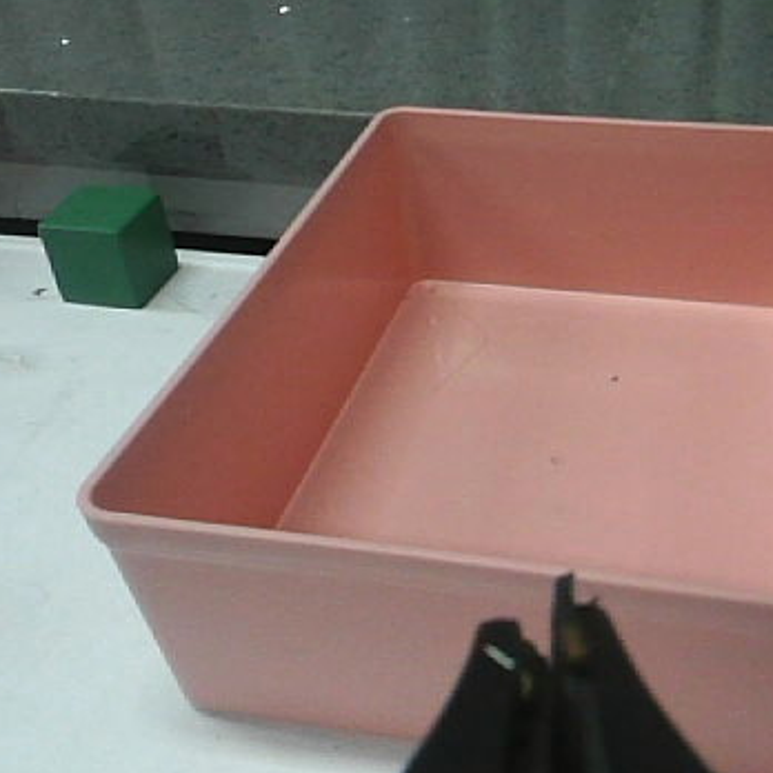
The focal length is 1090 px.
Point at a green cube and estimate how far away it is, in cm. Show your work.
Location: (112, 254)
Edge pixels: (90, 184), (126, 305)
Apparent size = sqrt((126 - 90)^2 + (305 - 184)^2) = 126 px
Real size ≈ 7.4 cm
Distance from the camera = focal length * real size / apparent size = 1090 * 7.4 / 126 = 64.0 cm
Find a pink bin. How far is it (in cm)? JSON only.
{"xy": [540, 347], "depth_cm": 57.2}
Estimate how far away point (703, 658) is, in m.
0.318
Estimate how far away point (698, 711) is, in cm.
33.5
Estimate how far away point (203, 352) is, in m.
0.401
